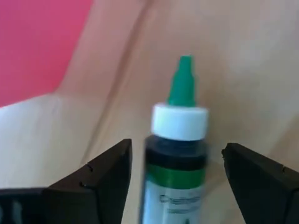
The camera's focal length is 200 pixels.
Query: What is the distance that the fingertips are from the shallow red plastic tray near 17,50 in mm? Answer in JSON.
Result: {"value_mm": 92}
